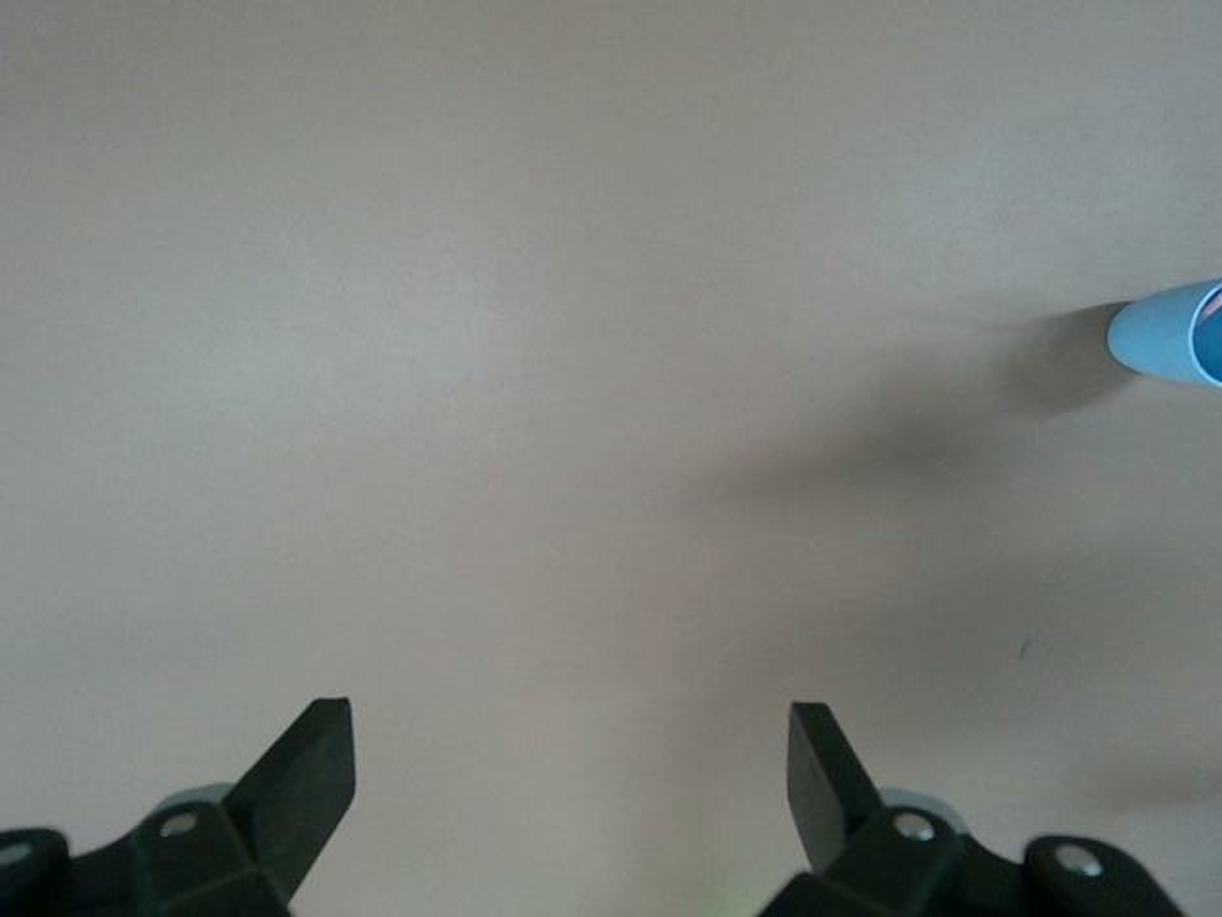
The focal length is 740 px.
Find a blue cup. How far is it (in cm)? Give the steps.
Location: (1165, 335)
Endpoints: (1164, 291), (1164, 377)
Size in the image = 377 - 291 = 86 px
Real size: about 6.2 cm
Depth = focal length * real size / size in the image = 740 * 6.2 / 86 = 53.3 cm
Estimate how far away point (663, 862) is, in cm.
66.8
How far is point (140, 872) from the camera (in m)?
0.10
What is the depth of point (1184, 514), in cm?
61.6
